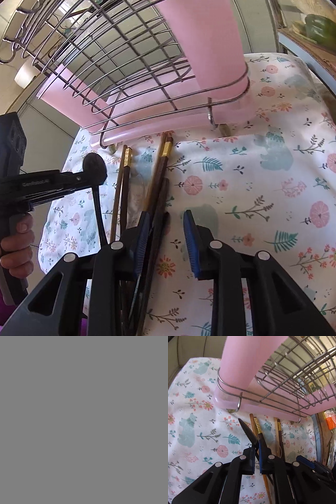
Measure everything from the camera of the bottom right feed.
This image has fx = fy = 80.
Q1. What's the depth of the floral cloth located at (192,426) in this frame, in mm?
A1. 116 mm, roughly.

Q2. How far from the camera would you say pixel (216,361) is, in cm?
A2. Roughly 17.3 cm from the viewpoint.

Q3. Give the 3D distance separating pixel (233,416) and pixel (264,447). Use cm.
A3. The distance is about 9.0 cm.

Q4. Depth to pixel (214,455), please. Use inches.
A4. It's about 4.7 in away.

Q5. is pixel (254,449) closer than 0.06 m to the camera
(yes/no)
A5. no

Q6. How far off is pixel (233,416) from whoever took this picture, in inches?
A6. 6.2 in.

